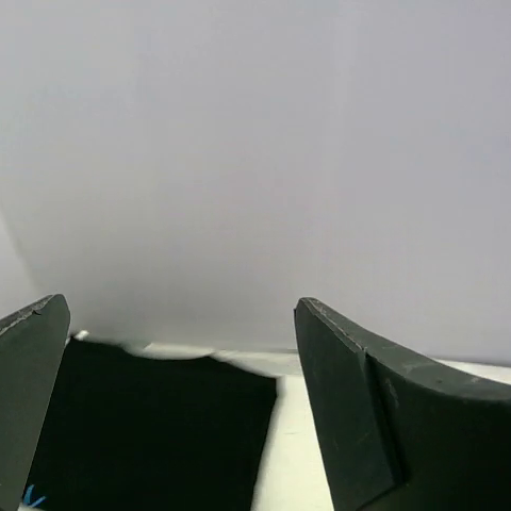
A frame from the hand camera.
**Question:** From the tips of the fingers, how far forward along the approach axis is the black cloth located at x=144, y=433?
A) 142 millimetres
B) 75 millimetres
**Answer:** B

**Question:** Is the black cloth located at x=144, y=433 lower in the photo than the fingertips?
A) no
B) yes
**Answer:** B

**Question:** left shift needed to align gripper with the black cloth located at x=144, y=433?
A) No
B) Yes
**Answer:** B

